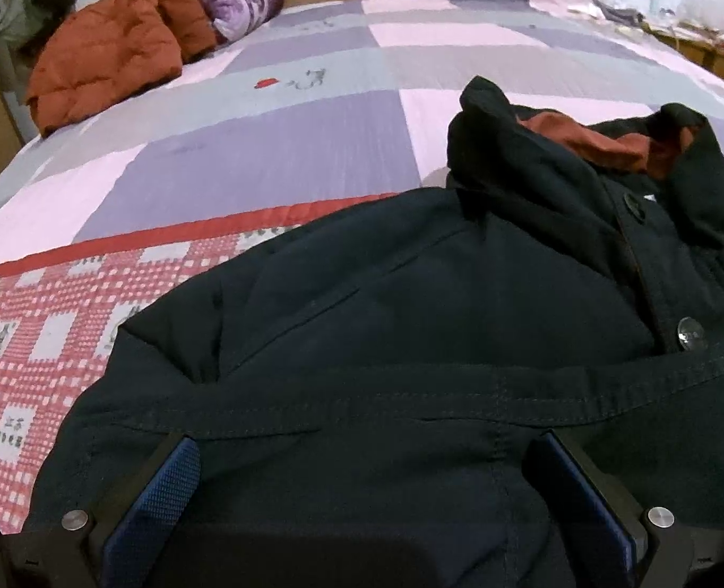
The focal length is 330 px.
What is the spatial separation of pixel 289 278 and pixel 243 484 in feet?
0.265

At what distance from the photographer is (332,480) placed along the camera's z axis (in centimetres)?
8.7

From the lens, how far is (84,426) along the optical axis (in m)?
0.100

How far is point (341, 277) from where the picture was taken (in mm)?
138

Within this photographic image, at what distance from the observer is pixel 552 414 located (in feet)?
0.311

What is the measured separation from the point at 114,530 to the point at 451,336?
0.121m

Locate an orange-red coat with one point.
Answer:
(102, 59)

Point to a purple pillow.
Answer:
[241, 0]

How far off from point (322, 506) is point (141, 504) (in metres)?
0.049

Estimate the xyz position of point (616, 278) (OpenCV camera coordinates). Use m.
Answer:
(0.120, -0.010, 0.128)

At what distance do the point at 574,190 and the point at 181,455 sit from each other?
0.199 meters

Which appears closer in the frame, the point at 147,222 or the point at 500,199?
the point at 500,199

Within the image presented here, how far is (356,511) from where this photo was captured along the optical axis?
7.9 cm

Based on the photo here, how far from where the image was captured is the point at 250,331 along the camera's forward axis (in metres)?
0.127

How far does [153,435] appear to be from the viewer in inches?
3.96

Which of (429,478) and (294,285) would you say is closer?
(429,478)

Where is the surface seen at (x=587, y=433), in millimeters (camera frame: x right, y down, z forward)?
(77, 46, 89)

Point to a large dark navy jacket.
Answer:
(421, 320)

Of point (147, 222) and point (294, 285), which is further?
point (147, 222)

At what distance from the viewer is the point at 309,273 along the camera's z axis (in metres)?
0.137
